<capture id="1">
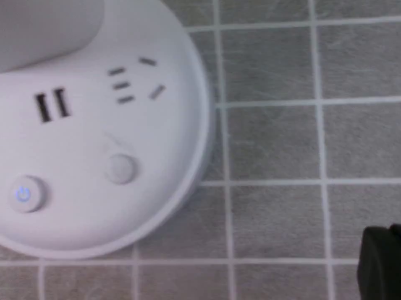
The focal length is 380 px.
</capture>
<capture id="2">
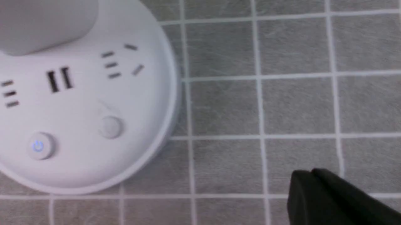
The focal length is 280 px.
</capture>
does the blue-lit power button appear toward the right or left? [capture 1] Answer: left
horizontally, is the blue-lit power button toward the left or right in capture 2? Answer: left
